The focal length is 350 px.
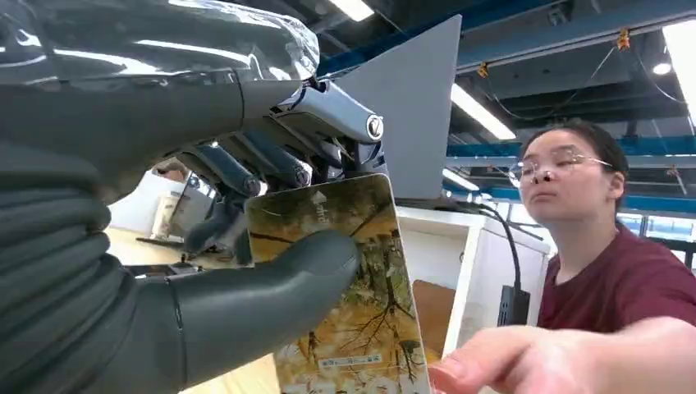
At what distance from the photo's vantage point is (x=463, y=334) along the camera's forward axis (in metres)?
0.36
